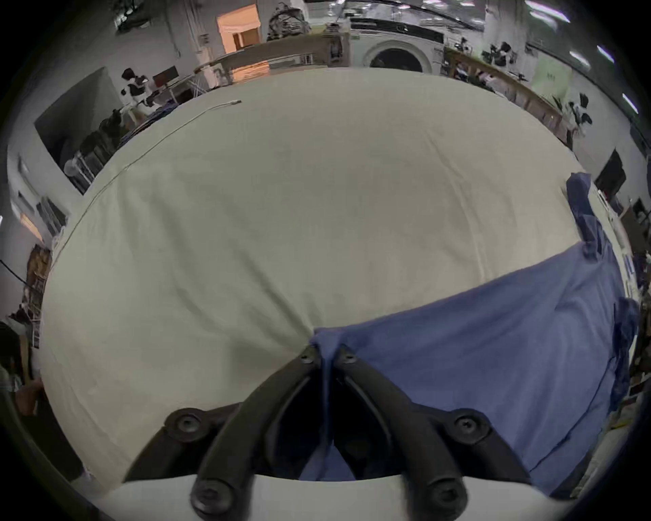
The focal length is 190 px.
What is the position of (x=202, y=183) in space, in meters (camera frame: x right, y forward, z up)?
(-0.125, 0.159, 0.078)

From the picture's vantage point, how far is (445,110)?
0.23m

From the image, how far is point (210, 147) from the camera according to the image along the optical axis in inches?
7.58

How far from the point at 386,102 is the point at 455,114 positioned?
0.14 m

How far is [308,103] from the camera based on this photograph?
23.0 cm

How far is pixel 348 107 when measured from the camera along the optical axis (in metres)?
0.22

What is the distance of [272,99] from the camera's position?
0.856 feet

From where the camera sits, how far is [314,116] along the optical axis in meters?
0.21

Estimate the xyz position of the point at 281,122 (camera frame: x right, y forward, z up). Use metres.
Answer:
(-0.057, 0.204, 0.179)

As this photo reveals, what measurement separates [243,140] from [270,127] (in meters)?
0.04

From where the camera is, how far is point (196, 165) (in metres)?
0.17

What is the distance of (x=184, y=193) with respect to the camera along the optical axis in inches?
6.10

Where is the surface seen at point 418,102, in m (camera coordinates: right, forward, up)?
(0.160, 0.233, 0.272)

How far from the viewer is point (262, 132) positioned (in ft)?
0.64
